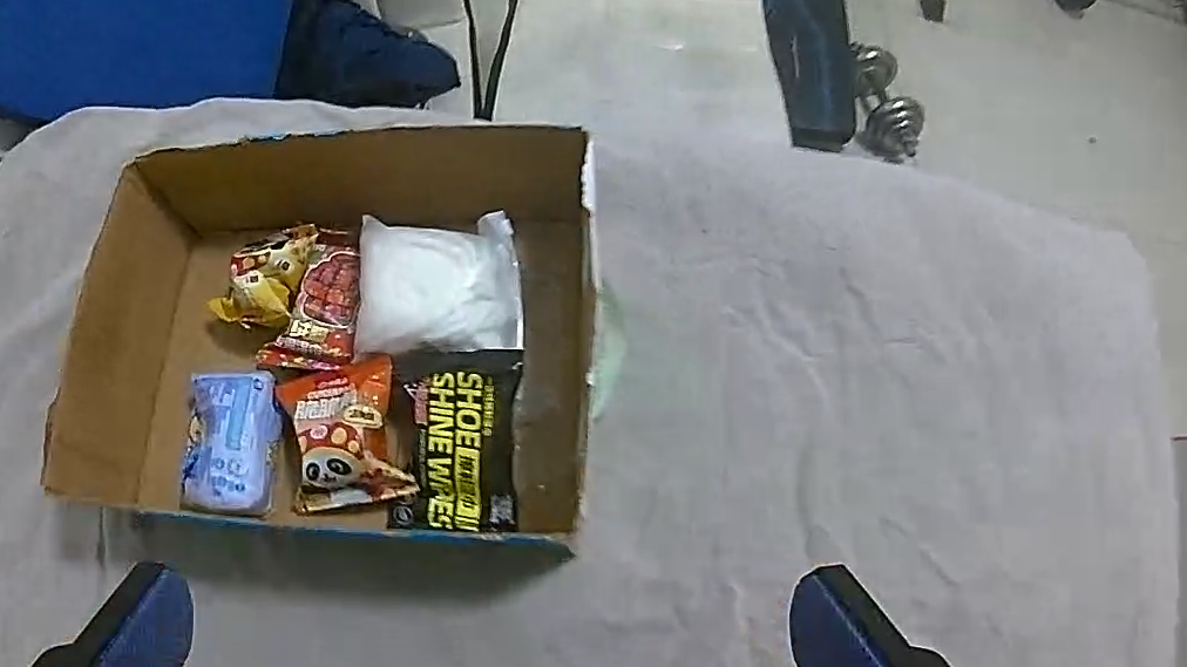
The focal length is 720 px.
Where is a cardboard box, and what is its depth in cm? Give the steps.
Pixel: (184, 209)
Endpoints: (311, 528), (332, 134)
Size in pixels = sqrt((332 - 311)**2 + (528 - 134)**2) = 395 px
True size ~ 26.8 cm
Distance = focal length * true size / size in pixels = 720 * 26.8 / 395 = 48.9 cm
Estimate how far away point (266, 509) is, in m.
0.460
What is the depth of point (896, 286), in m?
0.478
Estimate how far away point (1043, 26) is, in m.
1.485
